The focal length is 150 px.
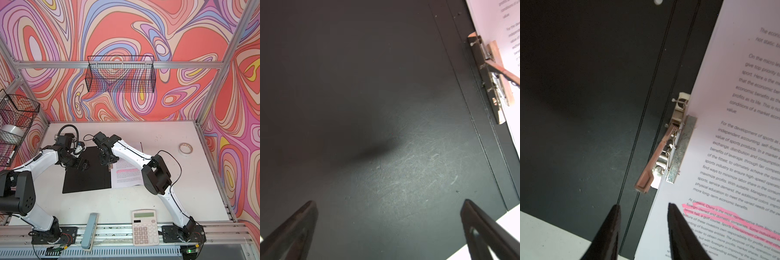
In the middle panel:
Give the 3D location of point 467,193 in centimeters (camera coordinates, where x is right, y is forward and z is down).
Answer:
(9.1, 17.6, 7.1)

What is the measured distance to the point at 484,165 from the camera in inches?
6.95

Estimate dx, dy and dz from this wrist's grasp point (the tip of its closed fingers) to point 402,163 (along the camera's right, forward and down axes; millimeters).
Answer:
(16, 59, -17)

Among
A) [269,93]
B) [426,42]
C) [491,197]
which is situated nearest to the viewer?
[269,93]

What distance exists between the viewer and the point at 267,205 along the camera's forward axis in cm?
13.0

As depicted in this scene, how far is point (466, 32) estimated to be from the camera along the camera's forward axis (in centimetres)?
15.3

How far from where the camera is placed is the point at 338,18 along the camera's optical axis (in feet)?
0.411

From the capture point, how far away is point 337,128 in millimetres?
135

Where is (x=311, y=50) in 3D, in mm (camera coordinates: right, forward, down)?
(-69, 123, -65)

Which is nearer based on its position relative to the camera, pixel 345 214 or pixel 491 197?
pixel 345 214

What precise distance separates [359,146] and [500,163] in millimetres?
172

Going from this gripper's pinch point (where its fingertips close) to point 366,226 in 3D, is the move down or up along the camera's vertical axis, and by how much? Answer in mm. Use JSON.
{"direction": "down", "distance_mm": 45}

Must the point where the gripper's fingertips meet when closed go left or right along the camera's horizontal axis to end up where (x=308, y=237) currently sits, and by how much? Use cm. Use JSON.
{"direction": "left", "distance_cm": 4.5}

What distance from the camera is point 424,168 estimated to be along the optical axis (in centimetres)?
16.0

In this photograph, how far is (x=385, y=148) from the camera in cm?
14.8

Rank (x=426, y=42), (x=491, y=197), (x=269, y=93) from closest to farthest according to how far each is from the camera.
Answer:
(x=269, y=93)
(x=426, y=42)
(x=491, y=197)

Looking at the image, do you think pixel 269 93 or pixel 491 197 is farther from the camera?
pixel 491 197

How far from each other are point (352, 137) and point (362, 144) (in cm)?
1.2

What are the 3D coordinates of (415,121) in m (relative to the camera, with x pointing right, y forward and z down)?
(0.027, 0.151, -0.008)

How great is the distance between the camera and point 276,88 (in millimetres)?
121

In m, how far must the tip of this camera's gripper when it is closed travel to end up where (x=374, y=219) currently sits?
0.073

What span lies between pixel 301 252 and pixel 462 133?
167mm

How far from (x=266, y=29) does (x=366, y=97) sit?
9.5 centimetres

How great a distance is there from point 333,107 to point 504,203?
234 mm

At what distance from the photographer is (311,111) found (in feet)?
0.422

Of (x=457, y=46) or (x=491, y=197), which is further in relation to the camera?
(x=491, y=197)

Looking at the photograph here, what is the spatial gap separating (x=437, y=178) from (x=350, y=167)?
3.74 inches
